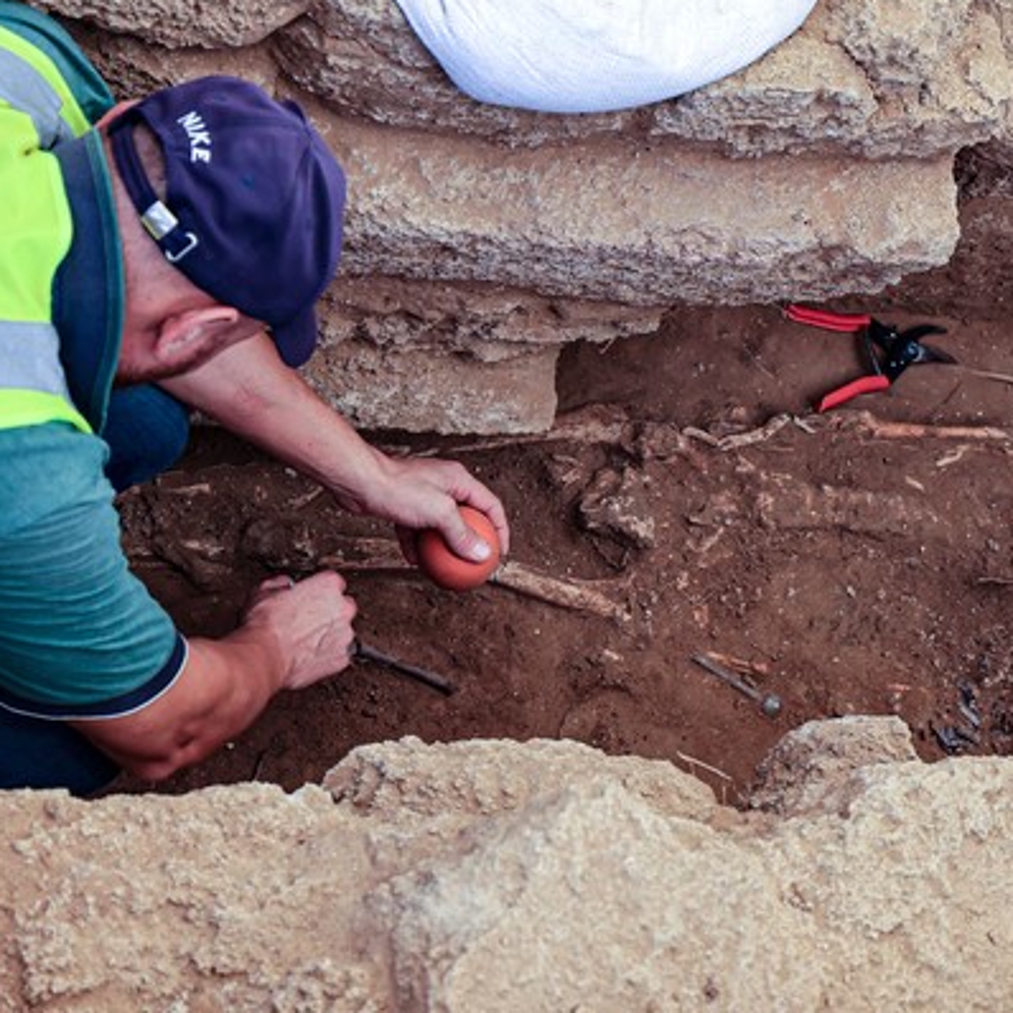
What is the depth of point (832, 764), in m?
2.691
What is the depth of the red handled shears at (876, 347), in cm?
418.0
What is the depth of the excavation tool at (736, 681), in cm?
391.6
